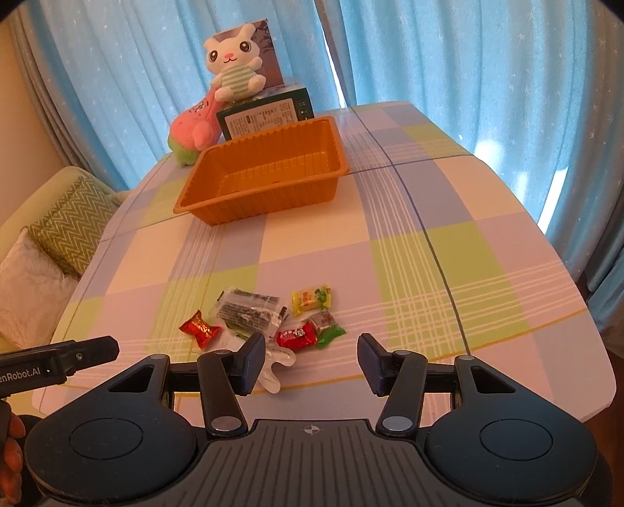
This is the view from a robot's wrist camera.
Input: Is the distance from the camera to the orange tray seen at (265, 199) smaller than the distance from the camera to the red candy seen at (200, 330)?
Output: No
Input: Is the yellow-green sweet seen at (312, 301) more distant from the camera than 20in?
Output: No
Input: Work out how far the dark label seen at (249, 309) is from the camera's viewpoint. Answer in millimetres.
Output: Somewhere near 301mm.
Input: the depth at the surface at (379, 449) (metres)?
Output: About 0.049m.
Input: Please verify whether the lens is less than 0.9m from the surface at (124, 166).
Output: No
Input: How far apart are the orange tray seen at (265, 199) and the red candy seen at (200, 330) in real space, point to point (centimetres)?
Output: About 21.1cm, straight-line.
